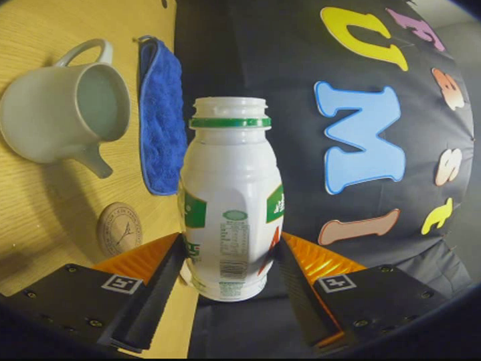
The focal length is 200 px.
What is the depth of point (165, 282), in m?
0.092
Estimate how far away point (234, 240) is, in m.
0.101
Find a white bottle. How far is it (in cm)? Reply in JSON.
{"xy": [231, 186], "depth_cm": 9.3}
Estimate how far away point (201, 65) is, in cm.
44.7
